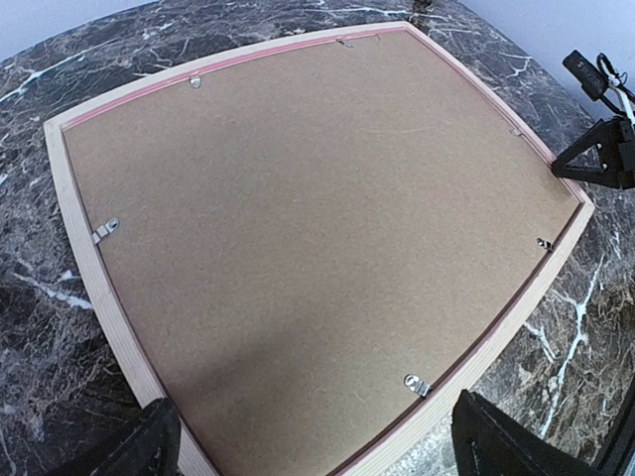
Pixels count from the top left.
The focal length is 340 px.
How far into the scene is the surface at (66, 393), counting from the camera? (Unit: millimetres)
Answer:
150
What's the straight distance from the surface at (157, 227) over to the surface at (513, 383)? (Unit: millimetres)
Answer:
266
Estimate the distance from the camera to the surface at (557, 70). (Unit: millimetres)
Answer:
506
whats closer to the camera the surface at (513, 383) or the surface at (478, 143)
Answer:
surface at (513, 383)
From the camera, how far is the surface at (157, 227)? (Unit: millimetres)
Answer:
197
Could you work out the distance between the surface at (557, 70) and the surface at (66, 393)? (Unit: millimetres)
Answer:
857
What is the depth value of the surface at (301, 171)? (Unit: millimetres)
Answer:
234
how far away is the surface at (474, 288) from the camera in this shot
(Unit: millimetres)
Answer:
217
